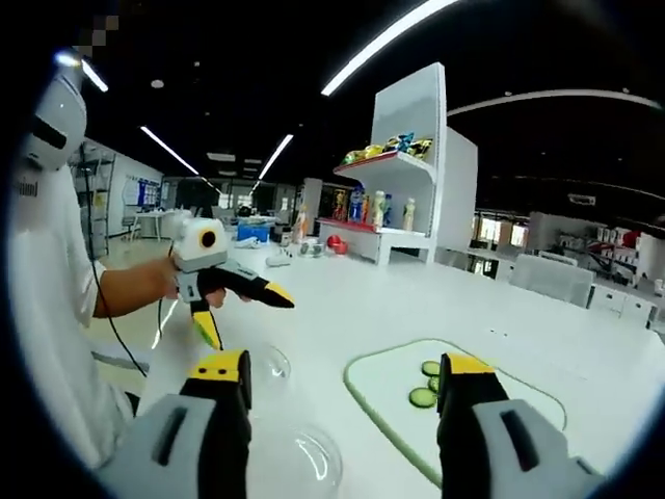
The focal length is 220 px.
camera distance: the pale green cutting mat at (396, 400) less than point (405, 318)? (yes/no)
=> yes
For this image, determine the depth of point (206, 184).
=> 5.277 meters, roughly.
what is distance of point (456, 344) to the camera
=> It's 0.325 meters away.
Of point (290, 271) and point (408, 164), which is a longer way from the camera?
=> Point (408, 164).
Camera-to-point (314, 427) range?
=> The camera is 0.155 meters from point (314, 427).
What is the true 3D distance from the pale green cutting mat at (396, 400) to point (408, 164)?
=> I'd say 1.029 meters.
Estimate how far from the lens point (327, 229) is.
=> 1.358 meters.
